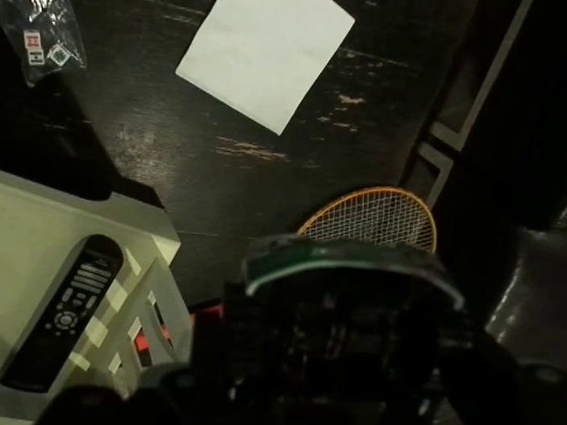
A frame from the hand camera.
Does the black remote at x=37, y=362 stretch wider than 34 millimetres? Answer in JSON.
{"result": true}

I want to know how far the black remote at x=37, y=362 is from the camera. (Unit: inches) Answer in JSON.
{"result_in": 29.0}

